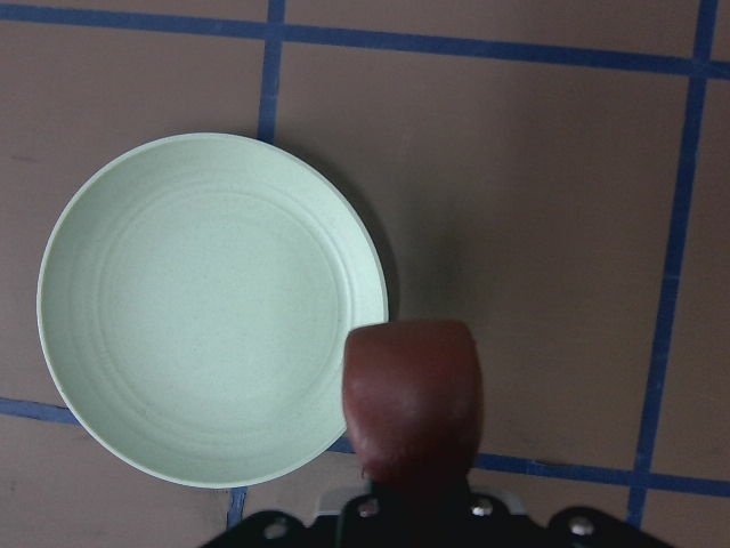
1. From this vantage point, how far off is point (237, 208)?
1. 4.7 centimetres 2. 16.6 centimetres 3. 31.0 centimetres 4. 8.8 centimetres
3
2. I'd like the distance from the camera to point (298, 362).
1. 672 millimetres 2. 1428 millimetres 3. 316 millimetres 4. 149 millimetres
3
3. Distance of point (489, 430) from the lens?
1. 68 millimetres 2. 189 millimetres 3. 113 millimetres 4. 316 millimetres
4
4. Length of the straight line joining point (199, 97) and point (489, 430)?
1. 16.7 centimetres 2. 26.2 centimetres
2
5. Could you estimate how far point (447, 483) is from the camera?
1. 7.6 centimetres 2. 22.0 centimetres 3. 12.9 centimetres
3
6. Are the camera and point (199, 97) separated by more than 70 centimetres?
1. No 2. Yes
1
